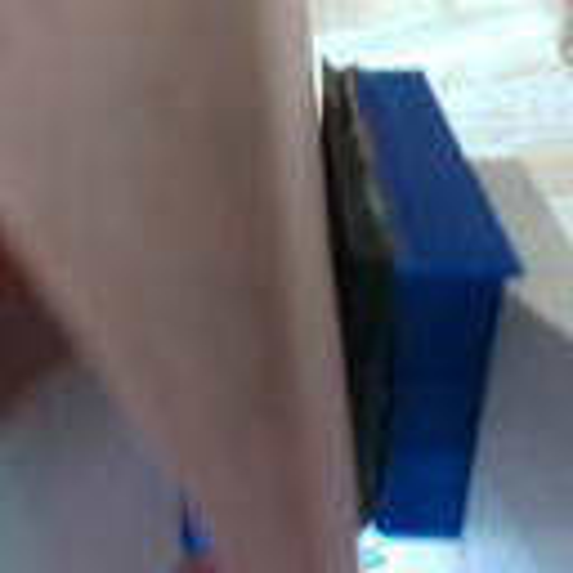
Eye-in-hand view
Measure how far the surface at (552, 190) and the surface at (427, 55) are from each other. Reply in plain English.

roughly 131mm

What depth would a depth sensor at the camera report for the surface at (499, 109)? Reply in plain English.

The camera is 389mm from the surface at (499, 109).

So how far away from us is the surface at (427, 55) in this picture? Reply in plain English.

The surface at (427, 55) sits about 369mm away.

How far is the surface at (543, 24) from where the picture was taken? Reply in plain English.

That's 366mm.

